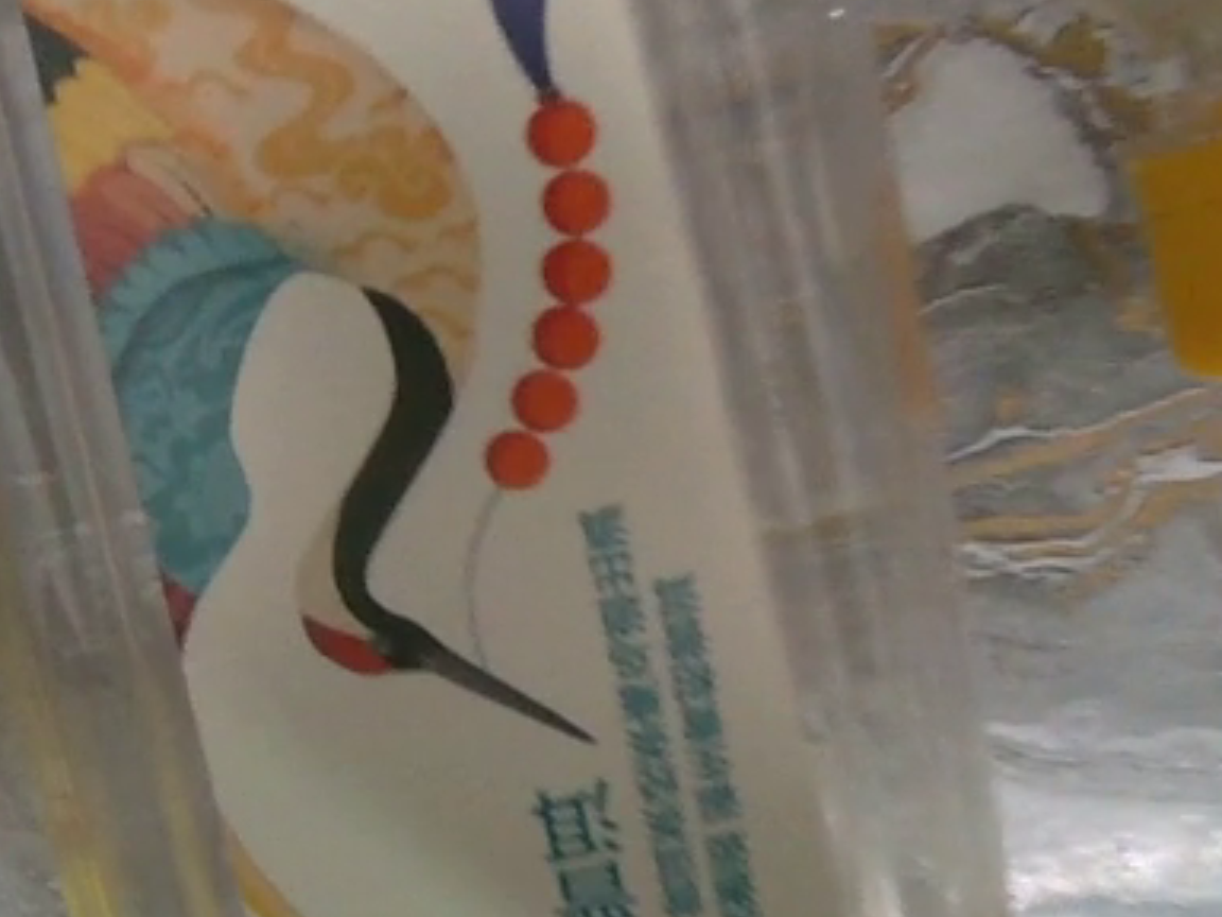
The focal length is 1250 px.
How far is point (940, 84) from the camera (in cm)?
11.4
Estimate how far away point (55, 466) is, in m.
0.064
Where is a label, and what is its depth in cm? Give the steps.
Pixel: (383, 240)
Edges: (154, 522), (713, 384)
Apparent size = sqrt((713 - 154)^2 + (522 - 384)^2) = 576 px
Real size ≈ 2.8 cm
Distance = focal length * real size / apparent size = 1250 * 2.8 / 576 = 6.1 cm
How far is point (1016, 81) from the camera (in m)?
0.114
